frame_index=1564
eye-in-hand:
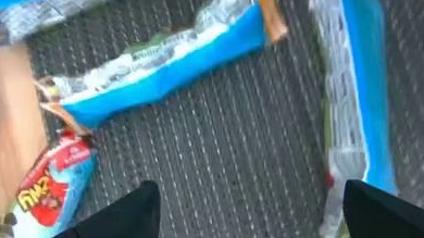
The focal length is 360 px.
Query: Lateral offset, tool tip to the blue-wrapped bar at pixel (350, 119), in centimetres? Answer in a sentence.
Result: The left-right offset of the blue-wrapped bar at pixel (350, 119) with respect to the end effector is 4.1 cm right.
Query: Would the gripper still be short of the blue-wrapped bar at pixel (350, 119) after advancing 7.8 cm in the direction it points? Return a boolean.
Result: false
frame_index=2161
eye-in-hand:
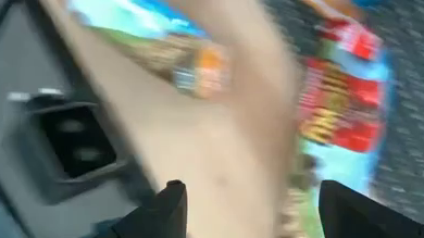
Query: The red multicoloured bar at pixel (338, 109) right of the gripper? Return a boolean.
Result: true
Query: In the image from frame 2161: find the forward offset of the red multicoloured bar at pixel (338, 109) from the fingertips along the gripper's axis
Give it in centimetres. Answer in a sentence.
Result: The axial distance from the jaws to the red multicoloured bar at pixel (338, 109) is 3.9 cm.
